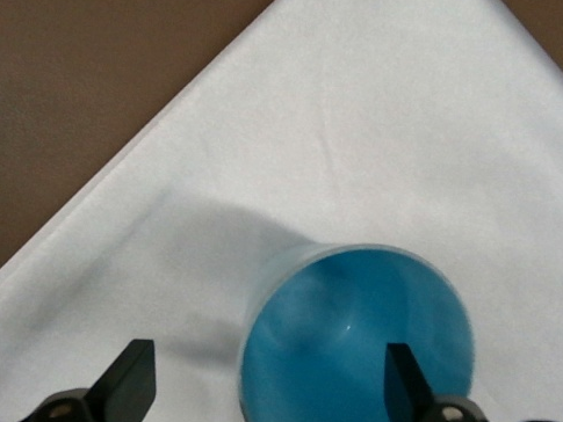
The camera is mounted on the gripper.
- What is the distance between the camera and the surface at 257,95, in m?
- 0.210 meters
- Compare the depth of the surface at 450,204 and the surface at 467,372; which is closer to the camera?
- the surface at 467,372
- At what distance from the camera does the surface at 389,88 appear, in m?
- 0.219 meters
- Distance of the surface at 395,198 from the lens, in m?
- 0.223 meters
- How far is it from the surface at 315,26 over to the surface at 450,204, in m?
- 0.112 meters
